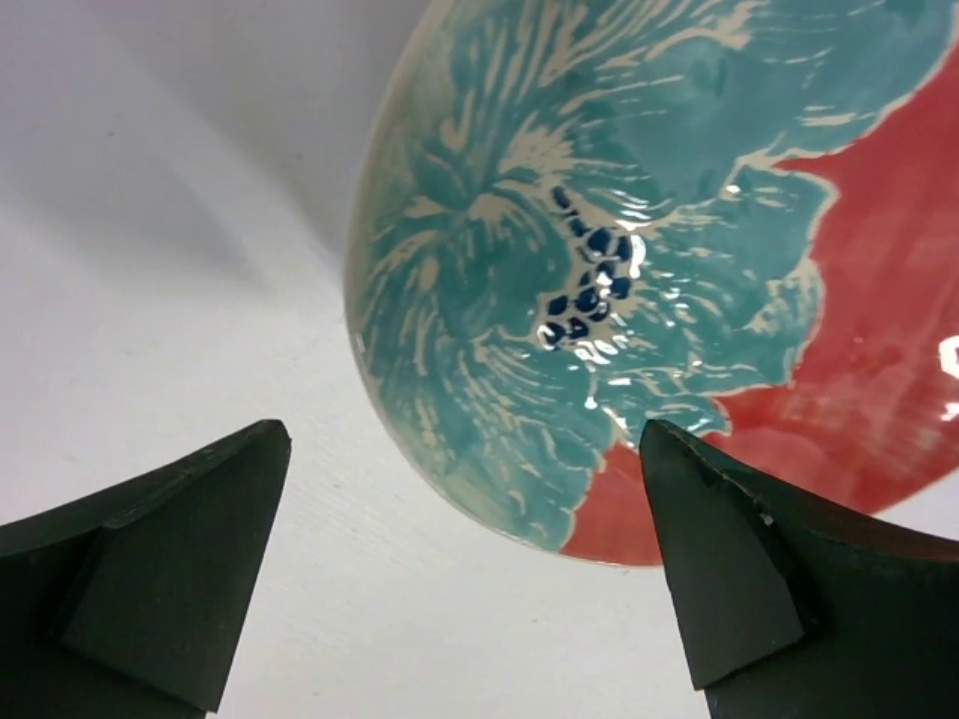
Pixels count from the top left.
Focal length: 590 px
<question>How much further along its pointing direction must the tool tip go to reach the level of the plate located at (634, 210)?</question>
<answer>roughly 45 mm</answer>
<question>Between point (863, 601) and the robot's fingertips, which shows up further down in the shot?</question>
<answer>point (863, 601)</answer>
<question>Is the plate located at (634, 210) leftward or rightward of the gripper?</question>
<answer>right</answer>
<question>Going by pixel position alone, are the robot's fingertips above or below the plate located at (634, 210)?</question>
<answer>below</answer>
